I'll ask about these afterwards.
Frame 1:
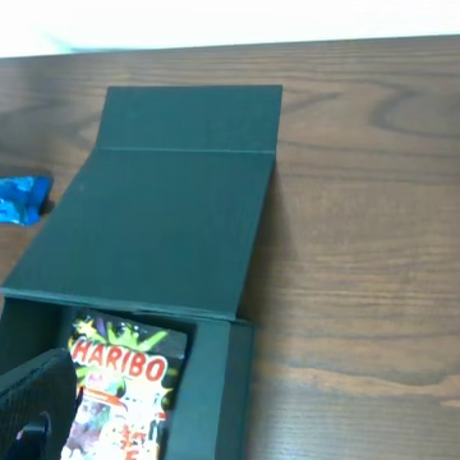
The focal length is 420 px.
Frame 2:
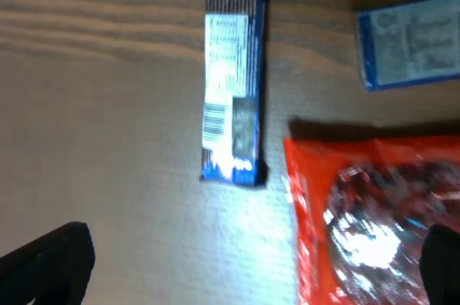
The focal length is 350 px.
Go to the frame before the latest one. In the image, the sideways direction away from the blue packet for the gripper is right.
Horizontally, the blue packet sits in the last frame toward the right.
